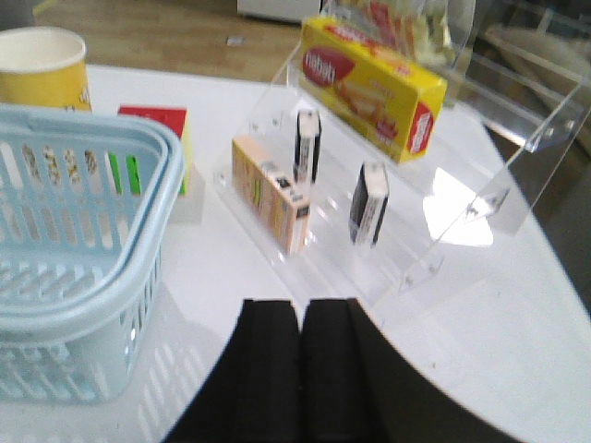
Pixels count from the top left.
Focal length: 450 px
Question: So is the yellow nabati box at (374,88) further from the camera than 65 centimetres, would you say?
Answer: no

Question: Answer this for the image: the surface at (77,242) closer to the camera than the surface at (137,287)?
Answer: no

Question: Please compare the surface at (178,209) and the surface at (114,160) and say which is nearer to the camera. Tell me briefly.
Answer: Closer: the surface at (114,160)

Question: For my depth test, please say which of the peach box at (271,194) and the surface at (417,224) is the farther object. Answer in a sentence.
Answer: The surface at (417,224) is the farther one.

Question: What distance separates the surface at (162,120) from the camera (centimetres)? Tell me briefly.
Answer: Close to 59.1 centimetres.

